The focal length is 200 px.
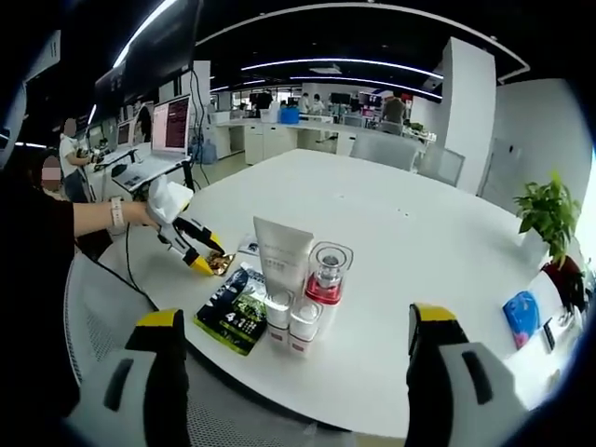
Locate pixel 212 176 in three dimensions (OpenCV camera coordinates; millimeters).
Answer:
(-1253, -699, 2706)

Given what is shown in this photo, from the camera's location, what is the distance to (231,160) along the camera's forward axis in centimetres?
339.8

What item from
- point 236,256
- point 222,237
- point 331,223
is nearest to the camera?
point 236,256

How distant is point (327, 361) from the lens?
0.22 metres

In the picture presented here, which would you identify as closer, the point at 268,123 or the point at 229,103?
the point at 268,123

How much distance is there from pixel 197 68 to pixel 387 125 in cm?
444.6

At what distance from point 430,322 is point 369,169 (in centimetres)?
95.4

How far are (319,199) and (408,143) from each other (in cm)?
85.1

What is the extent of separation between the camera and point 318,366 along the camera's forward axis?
212mm

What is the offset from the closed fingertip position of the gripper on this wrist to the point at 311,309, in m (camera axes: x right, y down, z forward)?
(0.003, 0.025, 0.043)

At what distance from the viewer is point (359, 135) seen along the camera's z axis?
3.971 feet

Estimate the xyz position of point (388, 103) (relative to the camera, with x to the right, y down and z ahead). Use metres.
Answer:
(1.896, -2.446, 3.162)

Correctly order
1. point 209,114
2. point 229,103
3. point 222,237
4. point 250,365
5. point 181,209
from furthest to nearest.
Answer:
point 229,103, point 209,114, point 222,237, point 181,209, point 250,365

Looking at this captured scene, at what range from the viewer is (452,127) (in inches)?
63.70

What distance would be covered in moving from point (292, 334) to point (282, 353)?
0.272 feet

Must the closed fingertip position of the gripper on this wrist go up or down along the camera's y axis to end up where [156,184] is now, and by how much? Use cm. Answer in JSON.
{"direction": "up", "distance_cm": 11.6}

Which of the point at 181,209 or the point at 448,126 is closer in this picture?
the point at 181,209

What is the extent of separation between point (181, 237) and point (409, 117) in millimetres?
5810

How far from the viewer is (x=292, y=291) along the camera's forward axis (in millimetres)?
186

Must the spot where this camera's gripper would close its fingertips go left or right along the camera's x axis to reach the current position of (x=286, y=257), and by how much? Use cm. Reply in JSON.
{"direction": "left", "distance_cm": 2.1}

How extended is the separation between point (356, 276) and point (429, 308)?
283 mm

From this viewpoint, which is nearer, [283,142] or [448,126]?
[448,126]

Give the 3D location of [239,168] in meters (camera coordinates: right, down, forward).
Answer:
(-0.915, -0.890, 3.005)

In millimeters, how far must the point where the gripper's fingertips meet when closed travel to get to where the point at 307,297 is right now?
55

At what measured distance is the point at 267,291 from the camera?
20.7 centimetres

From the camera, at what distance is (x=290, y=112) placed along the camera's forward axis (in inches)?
103.24

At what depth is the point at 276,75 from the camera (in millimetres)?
4722
